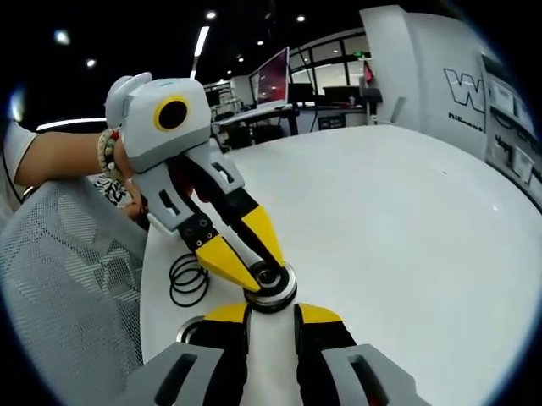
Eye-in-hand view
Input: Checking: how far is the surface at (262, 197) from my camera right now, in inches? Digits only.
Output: 10
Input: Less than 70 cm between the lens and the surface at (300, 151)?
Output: yep
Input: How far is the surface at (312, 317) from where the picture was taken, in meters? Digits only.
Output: 0.08
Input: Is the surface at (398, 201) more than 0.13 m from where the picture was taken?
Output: yep
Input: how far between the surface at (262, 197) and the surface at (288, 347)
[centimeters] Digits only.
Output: 20
